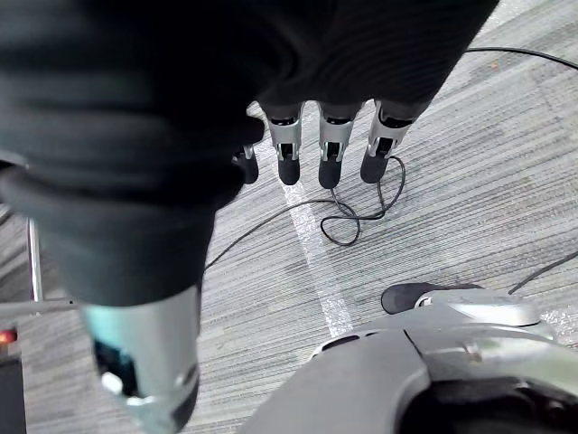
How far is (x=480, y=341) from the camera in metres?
0.133

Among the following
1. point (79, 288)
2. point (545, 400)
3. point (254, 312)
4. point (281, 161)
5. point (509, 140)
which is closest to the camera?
point (79, 288)

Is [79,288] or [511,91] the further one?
[511,91]

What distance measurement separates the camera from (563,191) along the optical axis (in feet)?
1.781

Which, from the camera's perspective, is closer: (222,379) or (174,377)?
(174,377)

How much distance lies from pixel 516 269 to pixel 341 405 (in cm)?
64.3

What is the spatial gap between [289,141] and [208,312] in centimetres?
84.9

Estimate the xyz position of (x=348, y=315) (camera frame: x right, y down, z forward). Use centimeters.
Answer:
(16.7, 22.2, 69.0)

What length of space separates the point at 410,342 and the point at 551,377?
0.055 m

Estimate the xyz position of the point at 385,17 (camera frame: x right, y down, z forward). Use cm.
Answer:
(2.3, -4.6, 6.0)

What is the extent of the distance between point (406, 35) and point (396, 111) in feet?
0.147

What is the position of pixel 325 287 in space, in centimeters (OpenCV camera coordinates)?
(11.5, 15.9, 72.4)

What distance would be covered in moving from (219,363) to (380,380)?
2.831 feet

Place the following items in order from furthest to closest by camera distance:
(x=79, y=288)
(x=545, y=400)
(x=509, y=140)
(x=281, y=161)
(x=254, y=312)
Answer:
(x=254, y=312), (x=509, y=140), (x=281, y=161), (x=545, y=400), (x=79, y=288)

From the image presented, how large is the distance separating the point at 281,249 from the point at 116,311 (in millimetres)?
740

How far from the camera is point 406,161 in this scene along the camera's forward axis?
2.188ft

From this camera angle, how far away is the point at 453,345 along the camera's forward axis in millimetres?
134

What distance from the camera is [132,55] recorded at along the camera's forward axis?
4.2 centimetres

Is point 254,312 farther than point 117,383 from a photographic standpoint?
Yes

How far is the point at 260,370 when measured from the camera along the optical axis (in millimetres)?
792

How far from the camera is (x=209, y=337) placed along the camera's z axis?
0.887 m

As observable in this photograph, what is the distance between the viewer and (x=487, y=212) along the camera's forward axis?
1.926ft

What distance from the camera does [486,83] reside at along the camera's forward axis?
62.0 cm
